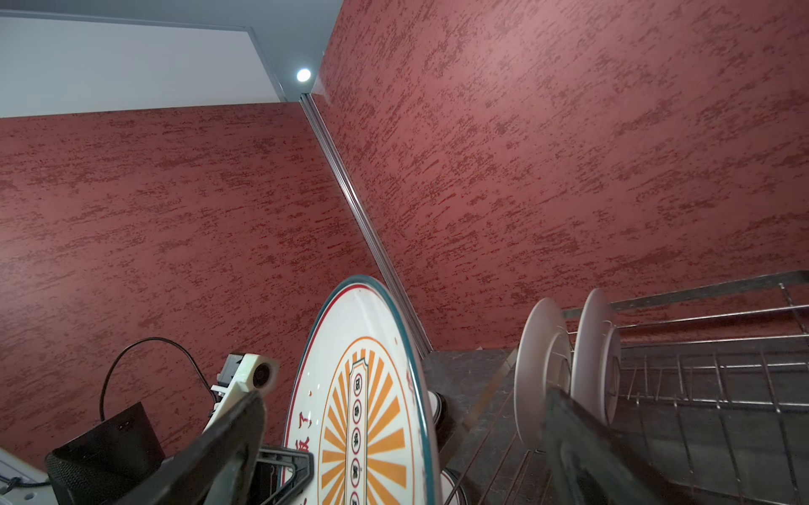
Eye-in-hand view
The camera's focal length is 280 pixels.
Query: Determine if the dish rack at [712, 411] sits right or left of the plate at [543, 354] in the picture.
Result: right
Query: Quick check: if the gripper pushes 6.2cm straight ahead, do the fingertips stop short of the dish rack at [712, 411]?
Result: Yep.
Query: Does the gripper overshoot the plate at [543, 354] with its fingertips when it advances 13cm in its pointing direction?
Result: Nope.
